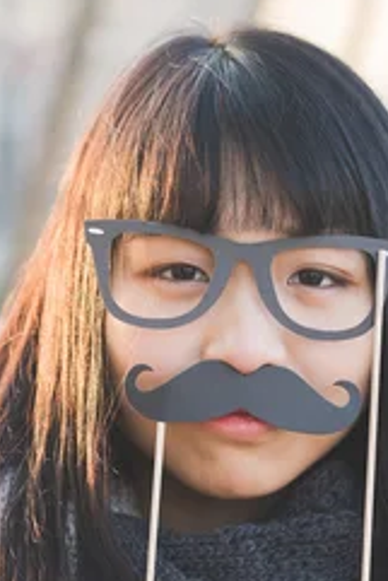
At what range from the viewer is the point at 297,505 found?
156 centimetres

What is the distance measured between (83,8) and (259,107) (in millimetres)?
2841

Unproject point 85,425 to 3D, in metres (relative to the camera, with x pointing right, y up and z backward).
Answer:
(-0.10, -0.12, -1.55)

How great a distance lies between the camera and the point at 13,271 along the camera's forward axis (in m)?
4.41

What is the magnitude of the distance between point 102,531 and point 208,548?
0.10m

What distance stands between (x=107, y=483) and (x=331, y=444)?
214mm

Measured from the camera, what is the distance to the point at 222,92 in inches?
60.5

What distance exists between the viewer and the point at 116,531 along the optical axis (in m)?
1.51

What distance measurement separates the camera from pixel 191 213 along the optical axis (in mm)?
1501

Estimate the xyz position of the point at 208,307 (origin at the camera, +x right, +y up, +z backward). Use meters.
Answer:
(0.01, -0.01, -1.46)

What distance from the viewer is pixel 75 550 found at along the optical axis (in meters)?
1.52

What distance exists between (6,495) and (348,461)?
33 cm

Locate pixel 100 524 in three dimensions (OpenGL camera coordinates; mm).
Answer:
(-84, -207, -1514)

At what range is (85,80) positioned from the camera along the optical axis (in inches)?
171

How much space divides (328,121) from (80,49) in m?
2.83

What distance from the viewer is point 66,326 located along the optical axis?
1594mm

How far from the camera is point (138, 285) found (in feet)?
4.97

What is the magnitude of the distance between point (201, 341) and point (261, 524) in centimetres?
17
